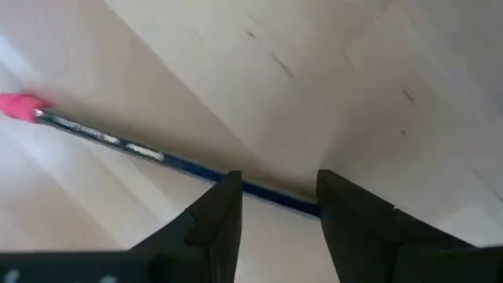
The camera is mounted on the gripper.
The pink eraser cap seen at [18, 105] — how much sideways and how much up or down to line up?
[a] right by 0.12m / down by 0.02m
[b] left by 0.12m / up by 0.02m
[c] left by 0.12m / down by 0.02m
[d] right by 0.12m / up by 0.02m
[b] left by 0.12m / up by 0.02m
tcp to the pink eraser cap seen at [18, 105] along the approach axis, how far
[a] 0.06m
[b] 0.03m
[b] 0.03m
